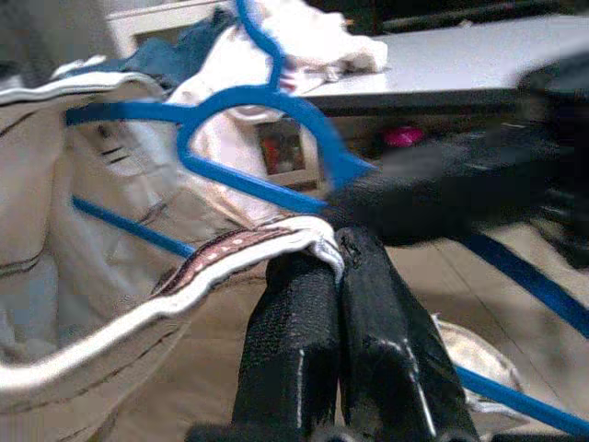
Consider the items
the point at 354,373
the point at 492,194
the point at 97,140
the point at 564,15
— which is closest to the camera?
the point at 354,373

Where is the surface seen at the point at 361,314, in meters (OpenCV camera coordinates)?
(0.011, 0.015, 0.061)

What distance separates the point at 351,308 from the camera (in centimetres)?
6.3

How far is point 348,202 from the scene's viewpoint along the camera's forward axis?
0.375 feet

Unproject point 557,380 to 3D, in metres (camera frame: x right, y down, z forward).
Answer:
(0.619, 0.372, 0.867)

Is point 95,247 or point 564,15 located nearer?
point 95,247

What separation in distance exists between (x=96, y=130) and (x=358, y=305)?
16.6cm

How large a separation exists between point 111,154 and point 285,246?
0.15 metres

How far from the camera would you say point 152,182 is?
0.20m

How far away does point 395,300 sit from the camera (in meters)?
0.06

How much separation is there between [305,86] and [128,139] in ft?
1.20

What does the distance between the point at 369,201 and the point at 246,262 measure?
0.05 m

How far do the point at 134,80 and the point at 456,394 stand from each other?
0.18 metres

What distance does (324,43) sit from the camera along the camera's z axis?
527 mm

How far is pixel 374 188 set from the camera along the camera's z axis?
0.11 metres

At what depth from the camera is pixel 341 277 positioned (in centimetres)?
7.1

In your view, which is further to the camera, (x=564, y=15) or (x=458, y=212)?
(x=564, y=15)

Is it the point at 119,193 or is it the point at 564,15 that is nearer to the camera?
the point at 119,193

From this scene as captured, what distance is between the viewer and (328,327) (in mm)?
60

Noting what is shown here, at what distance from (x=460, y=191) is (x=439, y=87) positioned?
1.216ft

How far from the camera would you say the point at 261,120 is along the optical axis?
18.70 inches

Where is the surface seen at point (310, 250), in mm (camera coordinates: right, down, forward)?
(3, 6, 74)

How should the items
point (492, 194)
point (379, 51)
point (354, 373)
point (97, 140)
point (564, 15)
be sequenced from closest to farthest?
point (354, 373) → point (492, 194) → point (97, 140) → point (379, 51) → point (564, 15)
